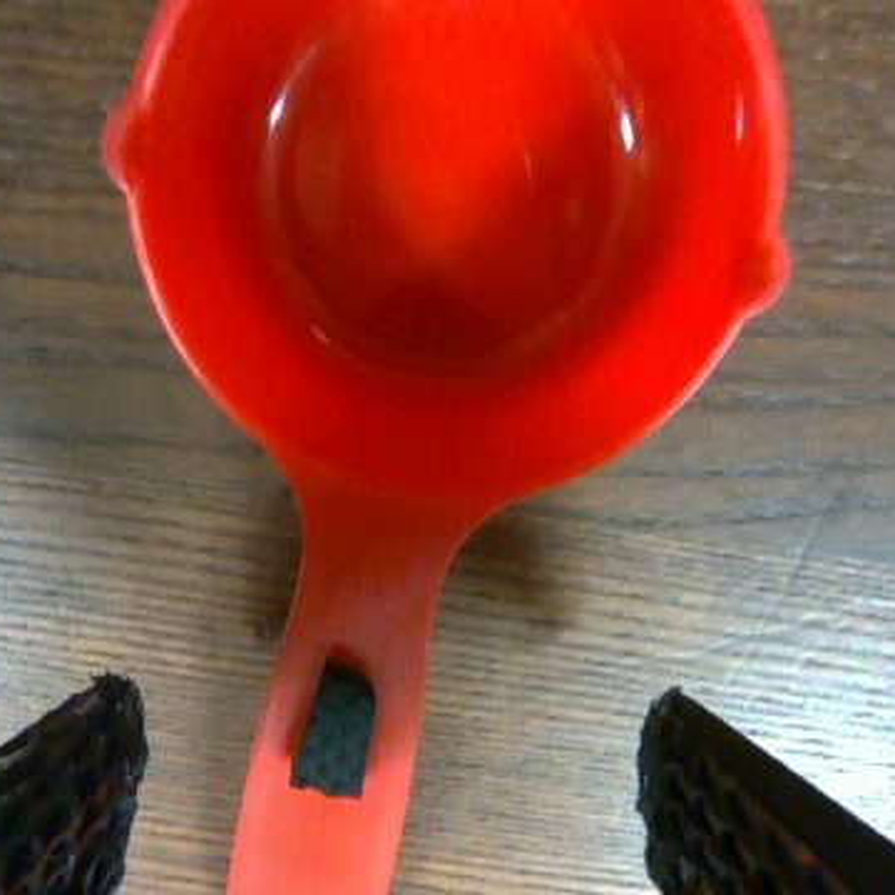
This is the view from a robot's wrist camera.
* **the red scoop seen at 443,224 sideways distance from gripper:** 0.005 meters right
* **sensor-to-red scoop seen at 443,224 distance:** 0.099 meters
